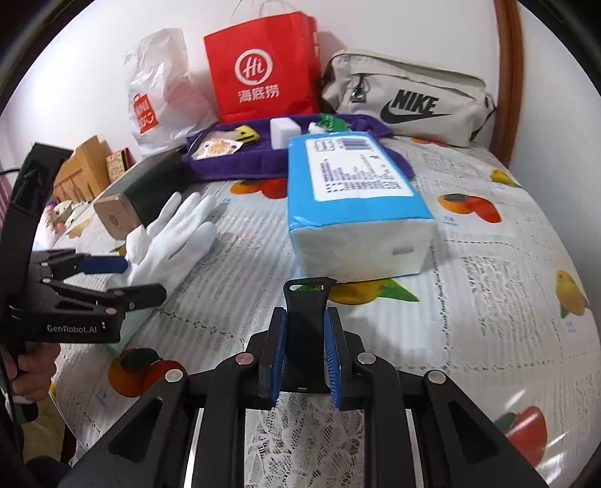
What's the z-distance of the blue tissue pack near 349,195 from the camera? A rough figure will do. About 0.14 meters
How do the surface at 443,241 and the surface at 424,329 compare, which is closer to the camera? The surface at 424,329
I'd like to know which is nearer the camera: the surface at 156,108 or the surface at 349,299. The surface at 349,299
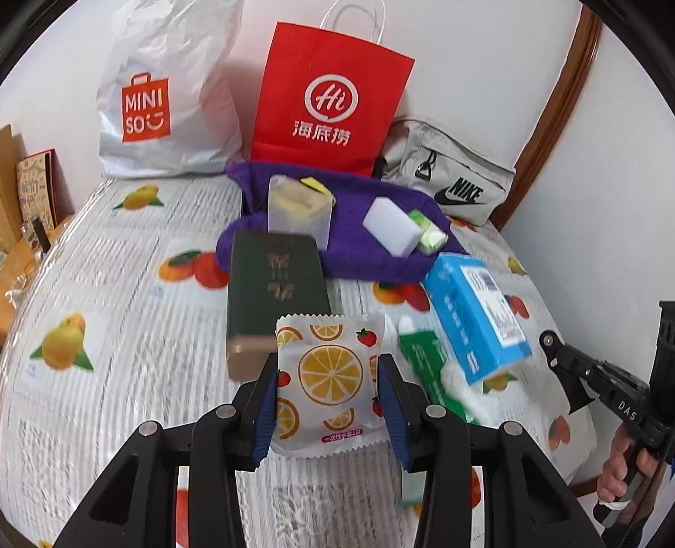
What's the z-distance of the green-white pack near 430,234 from the camera? A rough figure will do. About 0.40 meters
How do the blue box near 478,317 and the surface at 386,308 compare, which is closer to the camera? The blue box near 478,317
I'd like to know which is nearer the camera: the dark green box near 273,291 or the white bag near 169,90. The dark green box
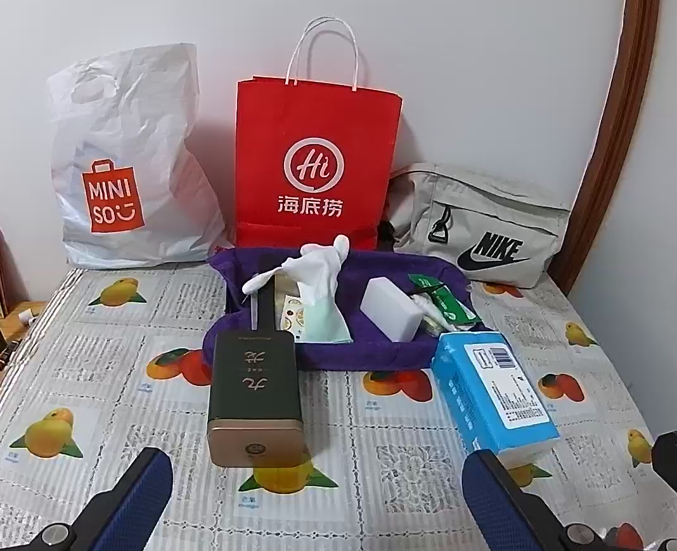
What's the z-distance of the green-wrapped packet near 442,305 from the camera? A rough figure will do. About 0.50 meters
How do the surface at 364,71 and the purple tray near 366,357 compare, which is closer to the camera? The purple tray near 366,357
I'd like to know which is nearer the camera: the surface at 97,205 or the surface at 118,436. The surface at 118,436
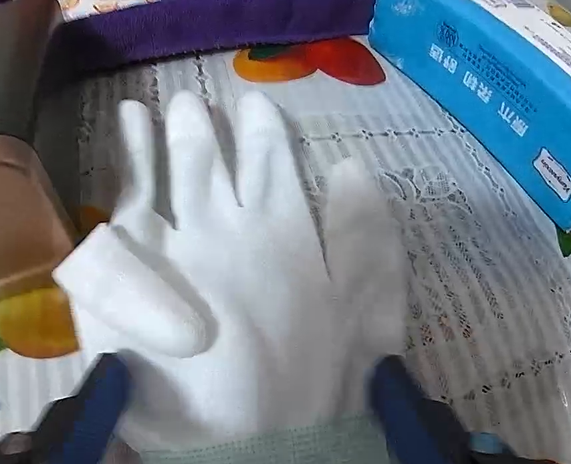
What's the z-distance of the purple cloth tray near 229,4 from the camera? A rough figure will do. About 0.19 meters
How do the white glove near 257,271 and the surface at 246,5 compare, which is closer to the camera? The white glove near 257,271
